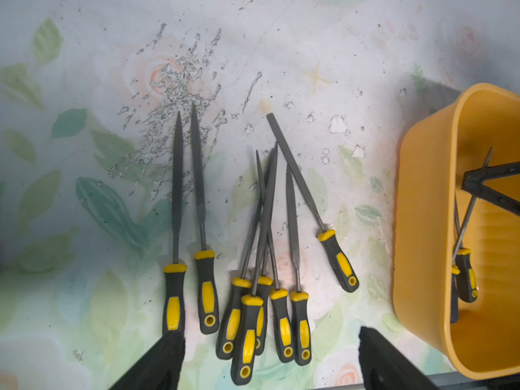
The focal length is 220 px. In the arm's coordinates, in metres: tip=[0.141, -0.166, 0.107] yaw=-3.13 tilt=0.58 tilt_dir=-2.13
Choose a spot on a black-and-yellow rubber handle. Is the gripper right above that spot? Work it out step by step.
Black-and-yellow rubber handle: at (339, 262)
Spot straight below the gripper: (233, 269)
Gap right in the picture ≈ 0.096 m
Gap up in the picture ≈ 0.001 m
Picture right, in the arm's axes = (cos(yaw), sin(yaw)) = (cos(-3.13), sin(-3.13)) = (-1.000, -0.012)
Picture up, in the arm's axes = (-sin(yaw), cos(yaw)) = (0.012, -1.000)
Move = gap right × picture right + gap up × picture up = 0.096 × (-1.000, -0.012) + 0.001 × (0.012, -1.000) = (-0.096, -0.002) m
New position = tip + move = (0.141, -0.166) + (-0.096, -0.002) = (0.045, -0.168) m
Distance to move = √((-0.096)² + (-0.002)²) = 0.096 m
Lined up (within 0.02 m)? 0.096 ≥ 0.02, so no
